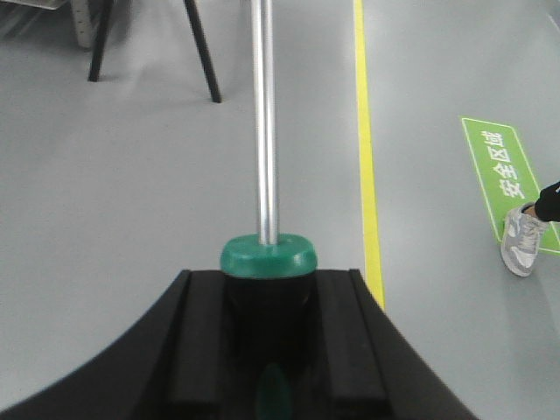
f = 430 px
hey which is further back, point (78, 300) or point (400, 241) point (400, 241)
point (171, 63) further than 3.9 m from cam
Reply YES or NO. NO
Need the farther of point (108, 179) and point (40, 353) from the camera. point (108, 179)
